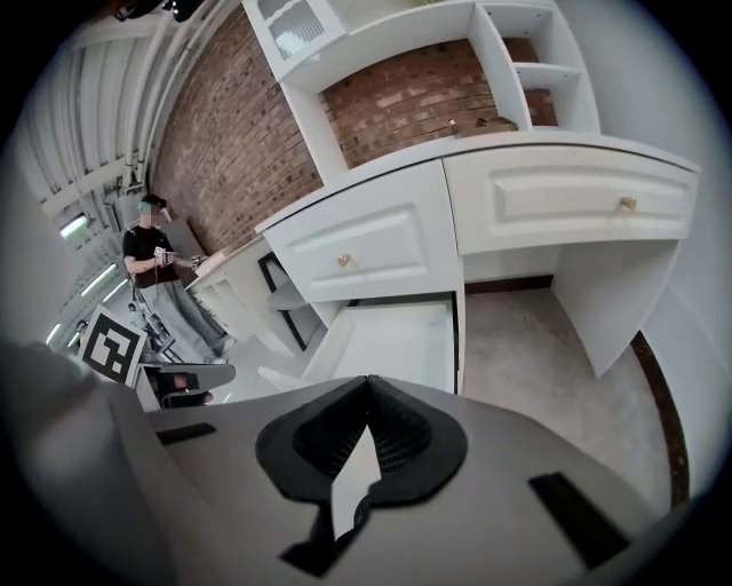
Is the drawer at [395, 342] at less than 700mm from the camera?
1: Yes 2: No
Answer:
1
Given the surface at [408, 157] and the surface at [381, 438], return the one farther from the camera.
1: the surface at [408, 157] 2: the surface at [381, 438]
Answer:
1
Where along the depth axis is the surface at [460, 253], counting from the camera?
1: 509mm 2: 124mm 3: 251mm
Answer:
3
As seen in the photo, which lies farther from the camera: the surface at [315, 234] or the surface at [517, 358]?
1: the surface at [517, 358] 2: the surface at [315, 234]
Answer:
1
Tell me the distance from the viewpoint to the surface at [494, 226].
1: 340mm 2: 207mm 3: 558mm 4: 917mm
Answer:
2
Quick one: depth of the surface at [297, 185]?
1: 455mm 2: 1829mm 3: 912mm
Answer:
3
